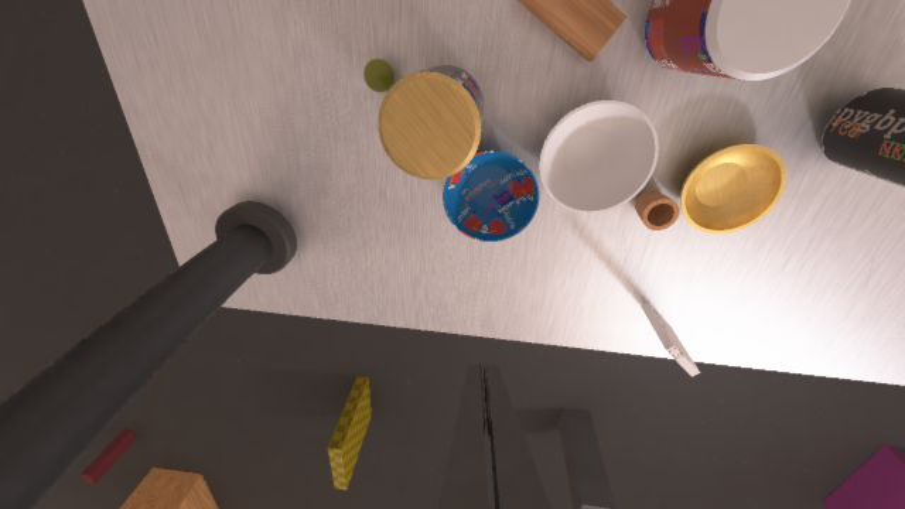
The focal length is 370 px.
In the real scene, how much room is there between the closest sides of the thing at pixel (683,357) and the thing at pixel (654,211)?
11 cm
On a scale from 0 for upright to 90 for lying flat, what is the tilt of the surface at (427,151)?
90 degrees
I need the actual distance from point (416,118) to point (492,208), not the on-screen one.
16 cm
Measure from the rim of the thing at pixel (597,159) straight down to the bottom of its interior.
4 cm
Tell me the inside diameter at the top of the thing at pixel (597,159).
10 cm
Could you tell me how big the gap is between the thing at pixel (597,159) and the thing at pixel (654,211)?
2 cm
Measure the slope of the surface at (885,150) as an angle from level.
90 degrees
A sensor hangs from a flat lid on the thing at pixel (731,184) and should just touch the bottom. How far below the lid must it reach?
2 cm
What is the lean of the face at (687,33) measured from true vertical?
0 degrees
